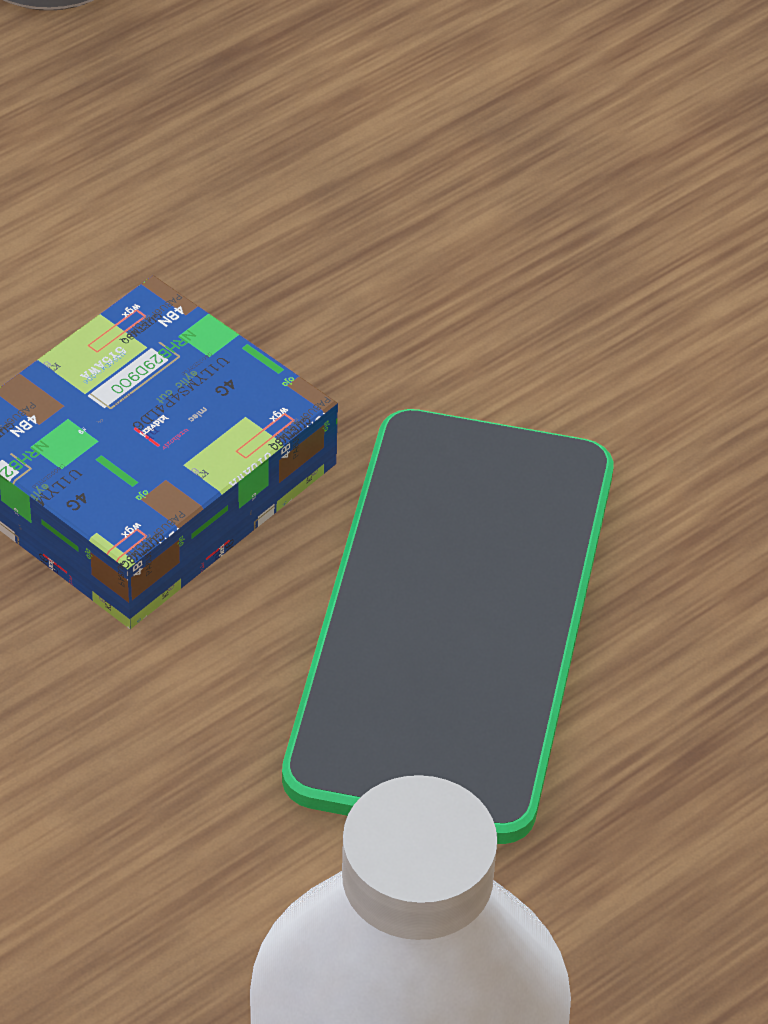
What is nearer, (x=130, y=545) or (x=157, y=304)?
(x=130, y=545)

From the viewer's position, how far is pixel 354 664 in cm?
89.9

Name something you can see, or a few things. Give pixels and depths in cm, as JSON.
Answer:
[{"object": "phone", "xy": [452, 616], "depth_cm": 91.1}]

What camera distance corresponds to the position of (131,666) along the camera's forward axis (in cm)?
90.7

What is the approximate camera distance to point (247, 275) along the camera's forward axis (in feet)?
3.297

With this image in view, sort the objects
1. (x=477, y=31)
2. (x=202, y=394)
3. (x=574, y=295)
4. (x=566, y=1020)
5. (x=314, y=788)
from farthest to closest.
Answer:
(x=477, y=31), (x=574, y=295), (x=202, y=394), (x=314, y=788), (x=566, y=1020)

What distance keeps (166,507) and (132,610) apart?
0.030m

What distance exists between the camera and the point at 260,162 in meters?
1.037

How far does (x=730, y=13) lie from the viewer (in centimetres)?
108.9

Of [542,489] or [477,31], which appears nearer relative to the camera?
[542,489]

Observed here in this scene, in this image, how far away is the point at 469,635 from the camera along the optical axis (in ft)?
2.975

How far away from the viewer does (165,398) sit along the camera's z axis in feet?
3.065

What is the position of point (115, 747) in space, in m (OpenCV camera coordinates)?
(-0.072, 0.063, 0.889)

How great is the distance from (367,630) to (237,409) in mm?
75

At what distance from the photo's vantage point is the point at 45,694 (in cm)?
90.0

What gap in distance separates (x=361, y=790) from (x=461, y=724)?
3.5cm

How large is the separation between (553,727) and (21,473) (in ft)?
0.532

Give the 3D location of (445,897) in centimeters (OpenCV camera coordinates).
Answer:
(1.2, 7.4, 63.9)
